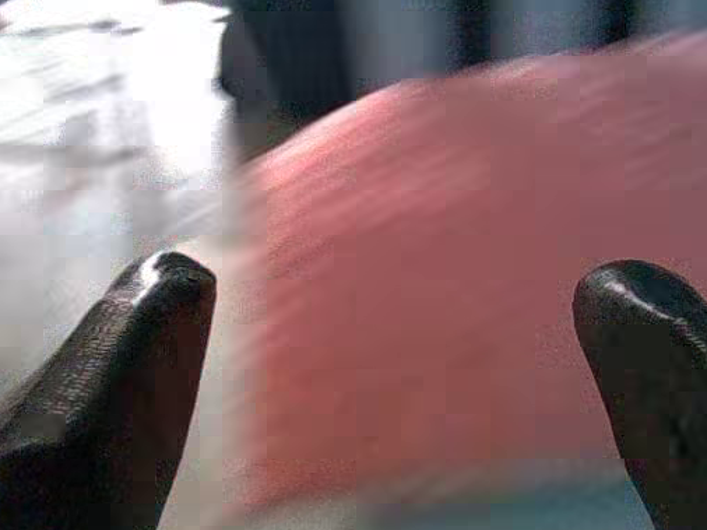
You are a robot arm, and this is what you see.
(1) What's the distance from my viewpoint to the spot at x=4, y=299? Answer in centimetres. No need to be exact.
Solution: 81 centimetres
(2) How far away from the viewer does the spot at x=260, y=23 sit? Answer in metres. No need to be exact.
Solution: 0.81 metres
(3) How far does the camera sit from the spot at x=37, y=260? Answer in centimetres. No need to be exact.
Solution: 84 centimetres
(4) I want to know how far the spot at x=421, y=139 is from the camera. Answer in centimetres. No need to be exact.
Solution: 28 centimetres
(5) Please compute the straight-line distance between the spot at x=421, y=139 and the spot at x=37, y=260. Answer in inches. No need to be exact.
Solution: 30 inches
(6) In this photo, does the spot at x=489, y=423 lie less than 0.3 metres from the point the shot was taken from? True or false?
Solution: True
